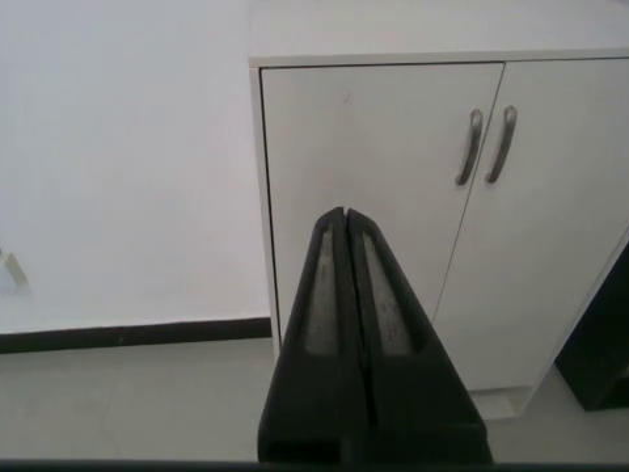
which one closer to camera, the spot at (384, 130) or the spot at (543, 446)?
The spot at (384, 130)
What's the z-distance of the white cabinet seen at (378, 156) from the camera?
43.9 centimetres
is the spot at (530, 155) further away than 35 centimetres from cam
Yes
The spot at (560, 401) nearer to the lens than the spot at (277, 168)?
No
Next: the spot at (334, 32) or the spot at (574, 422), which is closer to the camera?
The spot at (334, 32)
